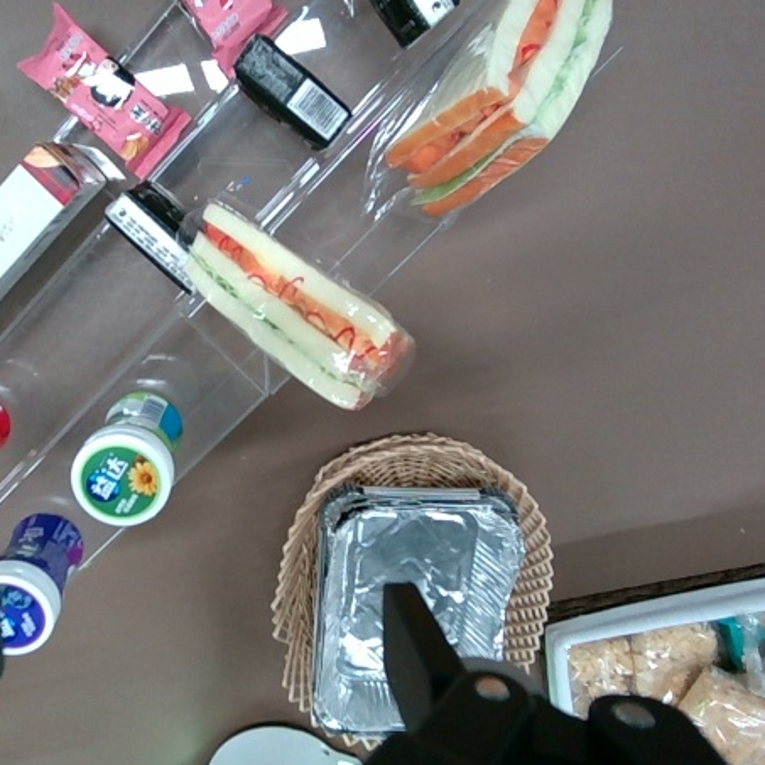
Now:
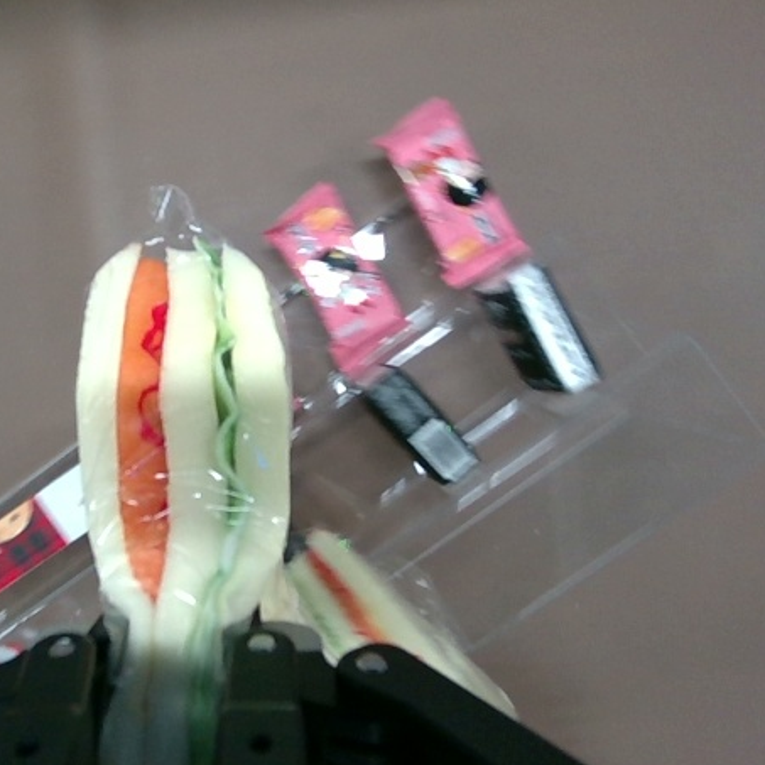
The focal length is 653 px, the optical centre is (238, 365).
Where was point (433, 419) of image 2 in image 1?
[306, 80]
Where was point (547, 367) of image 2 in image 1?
[409, 6]
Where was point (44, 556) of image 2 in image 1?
out of view
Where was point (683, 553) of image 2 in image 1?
[582, 212]
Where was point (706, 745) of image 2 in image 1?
[610, 381]
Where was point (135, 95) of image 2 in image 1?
out of view
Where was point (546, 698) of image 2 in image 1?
[470, 369]
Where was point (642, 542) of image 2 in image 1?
[544, 209]
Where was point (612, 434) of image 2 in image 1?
hidden
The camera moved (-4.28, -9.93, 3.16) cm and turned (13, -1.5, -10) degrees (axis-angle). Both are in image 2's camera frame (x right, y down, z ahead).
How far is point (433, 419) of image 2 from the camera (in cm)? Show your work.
Same point in image 1: (306, 80)
Lens distortion: small
Corrected for the turn = (306, 80) rotated by (-13, 1.5, 10) degrees = (351, 258)
Parallax in y = 258 - 419 = -161 px
Pixels from centre = 258 - 365 = -107 px
Depth = (focal length * move down - pixels from centre * move ahead) / parallax = (653 * (-9.93) - (-107) * 3.16) / (-161) = (-6484.29 - (-338.12)) / (-161) = -6146.17 / (-161) = 38.2 cm
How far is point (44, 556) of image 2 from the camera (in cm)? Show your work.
Same point in image 1: out of view, so can't triangulate
Depth by eye ~ 43.3 cm
